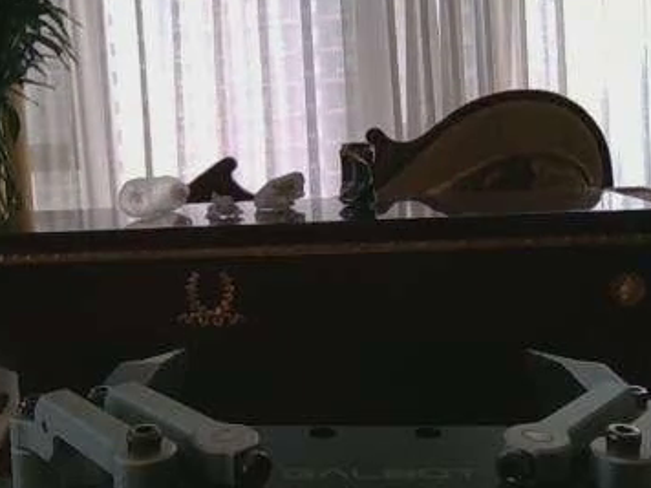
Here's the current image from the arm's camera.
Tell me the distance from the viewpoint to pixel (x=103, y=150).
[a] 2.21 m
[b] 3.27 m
[b] 3.27 m
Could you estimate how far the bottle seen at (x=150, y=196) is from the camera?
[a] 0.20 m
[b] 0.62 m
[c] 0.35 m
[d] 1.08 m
[d] 1.08 m
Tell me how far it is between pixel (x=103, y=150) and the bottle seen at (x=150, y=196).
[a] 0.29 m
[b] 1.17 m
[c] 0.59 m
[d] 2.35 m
[d] 2.35 m
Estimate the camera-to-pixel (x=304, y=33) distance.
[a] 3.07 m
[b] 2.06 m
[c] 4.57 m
[a] 3.07 m
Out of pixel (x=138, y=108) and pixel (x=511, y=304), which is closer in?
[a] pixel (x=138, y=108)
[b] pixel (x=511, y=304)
[b] pixel (x=511, y=304)
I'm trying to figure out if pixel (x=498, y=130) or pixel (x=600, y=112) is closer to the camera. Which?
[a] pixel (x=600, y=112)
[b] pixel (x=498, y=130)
[b] pixel (x=498, y=130)
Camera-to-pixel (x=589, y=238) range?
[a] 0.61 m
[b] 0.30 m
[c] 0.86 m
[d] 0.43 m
[c] 0.86 m
